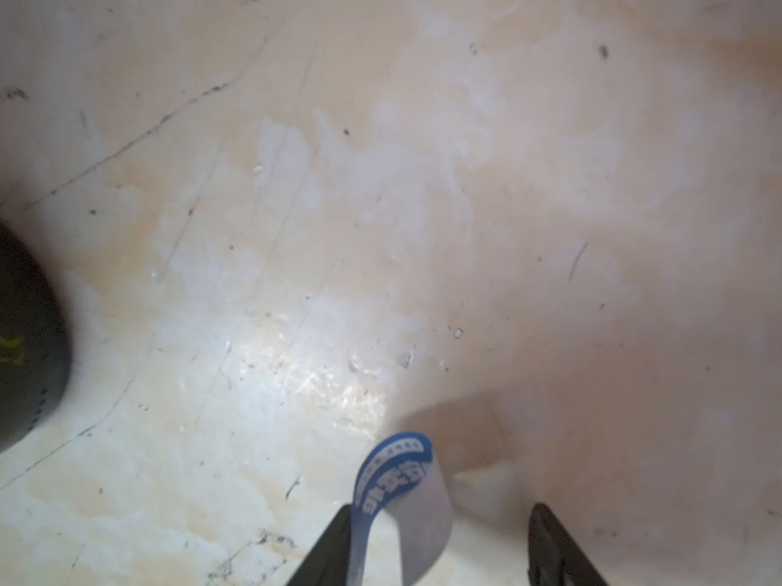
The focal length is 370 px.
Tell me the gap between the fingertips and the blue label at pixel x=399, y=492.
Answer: 15 mm
